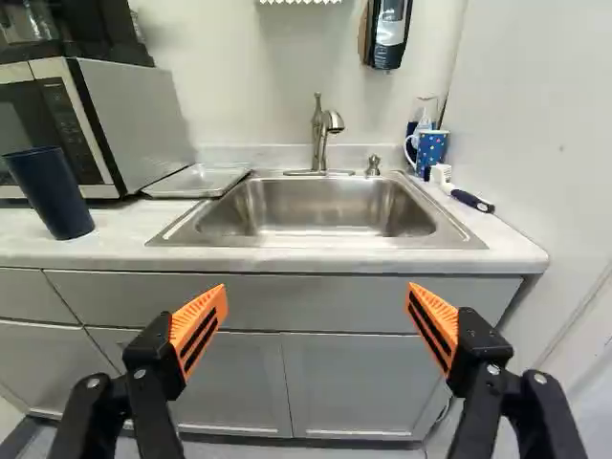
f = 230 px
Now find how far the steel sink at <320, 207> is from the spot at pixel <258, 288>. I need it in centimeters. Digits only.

48

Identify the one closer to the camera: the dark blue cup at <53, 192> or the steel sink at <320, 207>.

dark blue cup

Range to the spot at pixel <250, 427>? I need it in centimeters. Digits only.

74

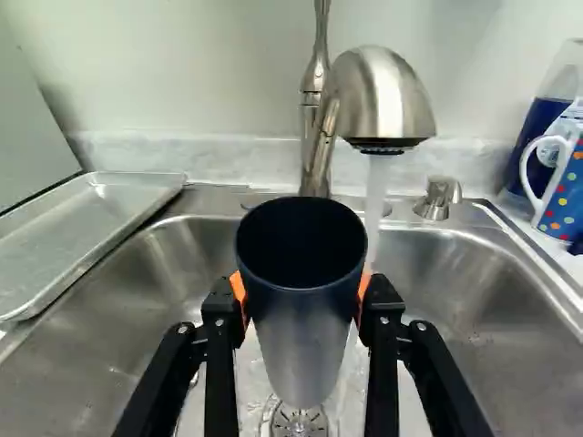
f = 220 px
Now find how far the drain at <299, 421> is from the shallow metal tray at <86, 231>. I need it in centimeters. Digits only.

43

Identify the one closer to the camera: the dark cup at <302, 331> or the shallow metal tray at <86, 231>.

dark cup

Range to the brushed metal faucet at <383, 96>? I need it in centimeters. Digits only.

11

